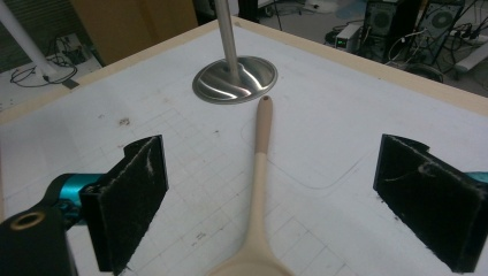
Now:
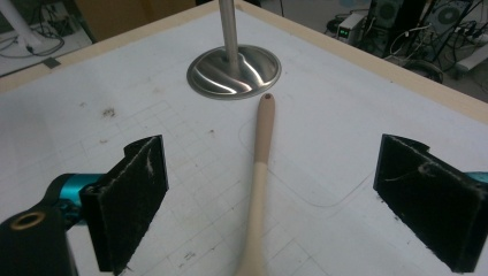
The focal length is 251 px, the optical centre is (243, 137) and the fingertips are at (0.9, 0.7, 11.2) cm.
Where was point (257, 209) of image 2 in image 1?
[258, 193]
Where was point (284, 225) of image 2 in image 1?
[284, 206]
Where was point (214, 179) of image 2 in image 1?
[220, 172]
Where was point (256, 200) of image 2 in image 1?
[257, 186]
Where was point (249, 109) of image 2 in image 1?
[249, 111]
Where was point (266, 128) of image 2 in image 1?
[265, 124]
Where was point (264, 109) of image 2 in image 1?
[262, 109]
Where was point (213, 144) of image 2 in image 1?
[218, 142]
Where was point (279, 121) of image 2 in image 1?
[277, 119]
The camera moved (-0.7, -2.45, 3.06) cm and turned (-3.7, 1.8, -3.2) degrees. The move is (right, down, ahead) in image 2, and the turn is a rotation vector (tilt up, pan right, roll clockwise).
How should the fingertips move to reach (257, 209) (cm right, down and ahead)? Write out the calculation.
Same point in image 1: (258, 193)
Lens distortion: small
Corrected for the turn = (258, 193) rotated by (3.7, -1.8, 3.2) degrees = (247, 177)
Disparity in y = 177 - 209 = -32 px
Pixels from centre = 177 - 137 = 40 px
Depth = (focal length * move down - pixels from centre * move ahead) / disparity = (251 * (-2.45) - 40 * 3.06) / (-32) = (-614.95 - 122.4) / (-32) = -737.35 / (-32) = 23.0 cm
Right of the camera = (x - centre x) * depth / focal length = (257 - 243) * 23.0 / 251 = 1.3 cm
Down from the camera = (y - centre y) * depth / focal length = (209 - 137) * 23.0 / 251 = 6.6 cm
Offset = (right, down, depth) - fingertips = (1.3, 6.6, 23.0) - (0.9, 0.7, 11.2) = (0.4, 5.9, 11.8) cm
Would the fingertips close on that exact spot? no
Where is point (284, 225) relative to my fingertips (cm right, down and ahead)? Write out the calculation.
Same point in image 1: (284, 206)
Lens distortion: small
Corrected for the turn = (284, 206) rotated by (3.7, -1.8, 3.2) degrees = (272, 190)
Disparity in y = 190 - 225 = -35 px
Pixels from centre = 190 - 137 = 53 px
Depth = (focal length * move down - pixels from centre * move ahead) / disparity = (251 * (-2.45) - 53 * 3.06) / (-35) = (-614.95 - 162.18) / (-35) = -777.13 / (-35) = 22.2 cm
Right of the camera = (x - centre x) * depth / focal length = (284 - 243) * 22.2 / 251 = 3.6 cm
Down from the camera = (y - centre y) * depth / focal length = (225 - 137) * 22.2 / 251 = 7.8 cm
Offset = (right, down, depth) - fingertips = (3.6, 7.8, 22.2) - (0.9, 0.7, 11.2) = (2.7, 7.1, 11.0) cm
Would the fingertips close on that exact spot? no
